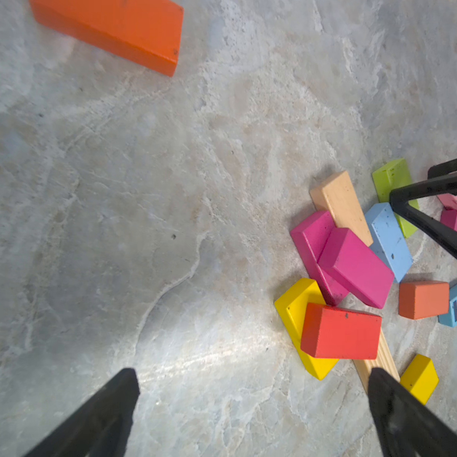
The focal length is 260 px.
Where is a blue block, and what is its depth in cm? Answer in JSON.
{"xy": [390, 248], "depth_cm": 21.5}
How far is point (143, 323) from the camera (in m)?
0.138
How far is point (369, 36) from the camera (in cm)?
22.3
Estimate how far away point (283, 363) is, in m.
0.181
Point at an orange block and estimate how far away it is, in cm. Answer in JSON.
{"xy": [423, 296], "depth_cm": 23.7}
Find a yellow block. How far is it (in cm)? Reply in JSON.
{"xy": [420, 379], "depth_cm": 23.8}
